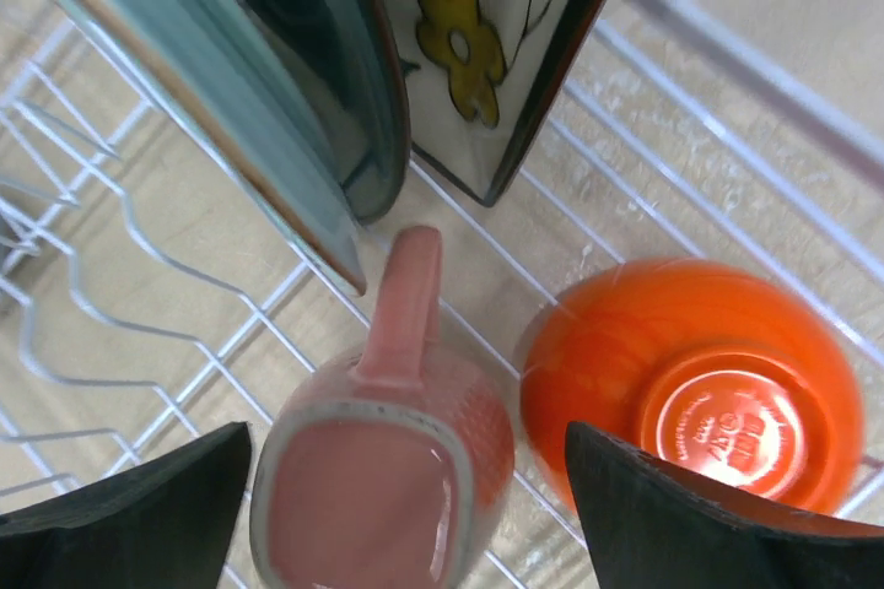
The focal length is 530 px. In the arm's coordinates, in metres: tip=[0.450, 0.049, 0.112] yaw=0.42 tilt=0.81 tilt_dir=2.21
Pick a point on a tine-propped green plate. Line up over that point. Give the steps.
Tine-propped green plate: pixel (215, 79)
Going straight down, the gripper lands at: (406, 432)
Gap right in the image ≈ -0.015 m
Gap up in the image ≈ 0.068 m
Image right, in the arm's axes = (cos(yaw), sin(yaw)) = (cos(0.42), sin(0.42)) = (0.913, 0.408)
Image up, in the arm's axes = (-sin(yaw), cos(yaw)) = (-0.408, 0.913)
Move = gap right × image right + gap up × image up = -0.015 × (0.913, 0.408) + 0.068 × (-0.408, 0.913) = (-0.041, 0.056) m
Goal = tip + move = (0.450, 0.049) + (-0.041, 0.056) = (0.409, 0.105) m
Distance to move = √((-0.041)² + 0.056²) = 0.069 m
Lined up to begin with (within 0.02 m)? 0.069 ≥ 0.02, so no
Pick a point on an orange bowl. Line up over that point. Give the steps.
Orange bowl: pixel (685, 358)
Going straight down, the gripper lands at: (406, 432)
Gap right in the image ≈ 0.076 m
Gap up in the image ≈ 0.020 m
Image right, in the arm's axes = (cos(yaw), sin(yaw)) = (cos(0.42), sin(0.42)) = (0.913, 0.408)
Image up, in the arm's axes = (-sin(yaw), cos(yaw)) = (-0.408, 0.913)
Move = gap right × image right + gap up × image up = 0.076 × (0.913, 0.408) + 0.020 × (-0.408, 0.913) = (0.061, 0.049) m
Goal = tip + move = (0.450, 0.049) + (0.061, 0.049) = (0.511, 0.098) m
Distance to move = √(0.061² + 0.049²) = 0.078 m
Lined up to begin with (within 0.02 m)? 0.078 ≥ 0.02, so no
